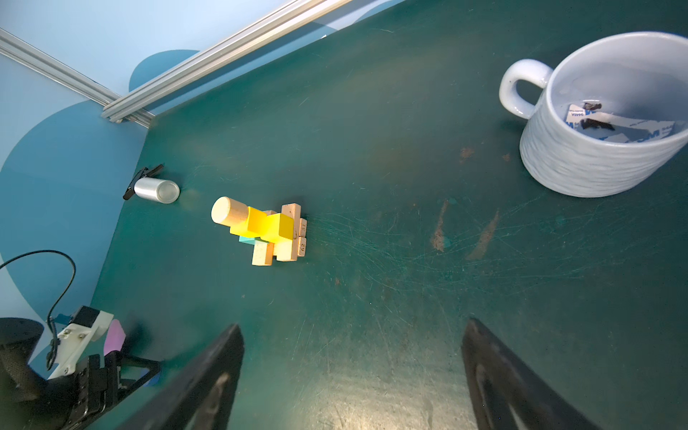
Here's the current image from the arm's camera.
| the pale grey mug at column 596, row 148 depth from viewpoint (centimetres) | 17.5 |
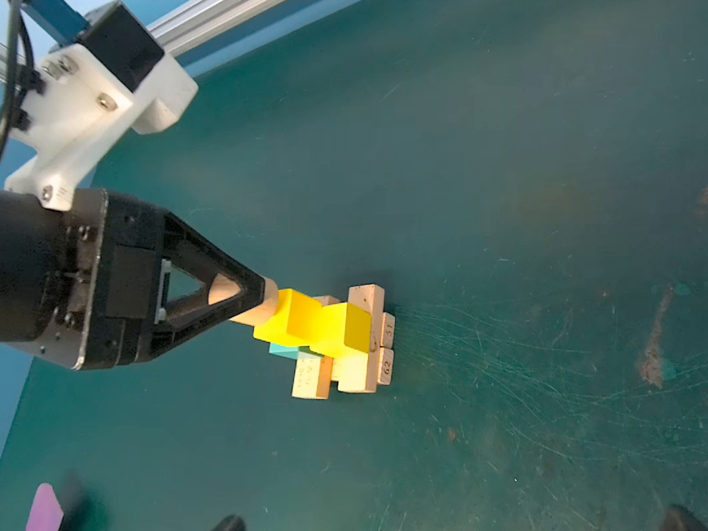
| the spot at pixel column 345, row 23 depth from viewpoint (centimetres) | 53.6 |
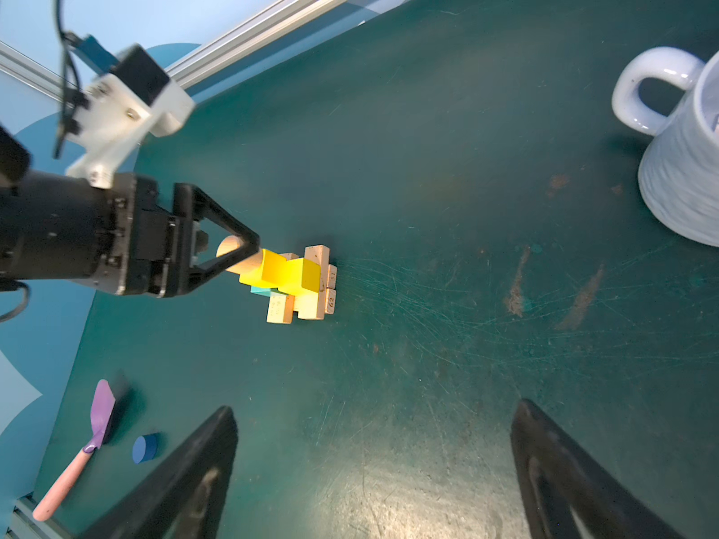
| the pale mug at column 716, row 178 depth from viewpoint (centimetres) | 15.8 |
